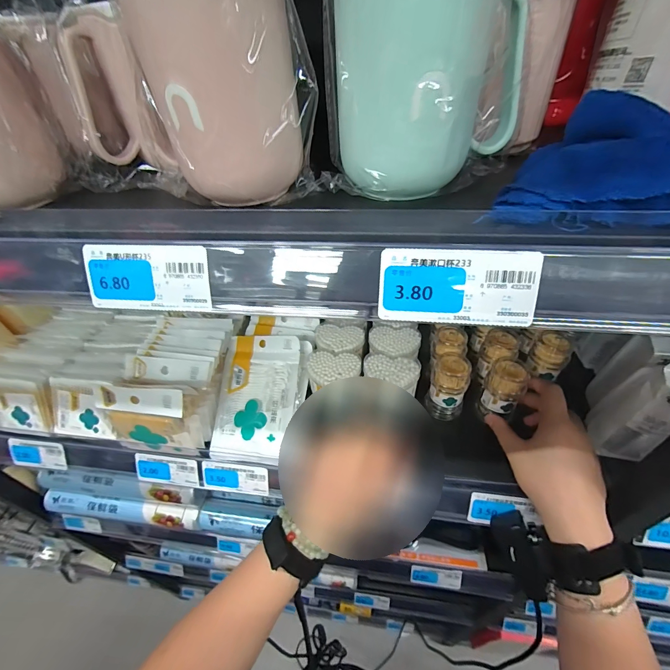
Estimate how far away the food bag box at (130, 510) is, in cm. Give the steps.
Edges: (43, 502), (197, 518)
Physical span ≈ 27.3 cm
Span in pixels = √((197 − 43)² + (518 − 502)²) = 155 px
Focal length ≈ 330 px
Depth = focal length × physical span ÷ span in pixels = 330 × 27.3 ÷ 155 = 58.1 cm
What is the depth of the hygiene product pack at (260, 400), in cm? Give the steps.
Edges: (273, 335), (249, 462)
Physical span ≈ 15.5 cm
Span in pixels = √((273 − 249)² + (462 − 335)²) = 129 px
Depth = focal length × physical span ÷ span in pixels = 330 × 15.5 ÷ 129 = 39.7 cm
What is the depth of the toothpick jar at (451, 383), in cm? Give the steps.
Edges: (455, 354), (440, 420)
Physical span ≈ 8.2 cm
Span in pixels = √((455 − 440)² + (420 − 354)²) = 68 px
Depth = focal length × physical span ÷ span in pixels = 330 × 8.2 ÷ 68 = 39.8 cm
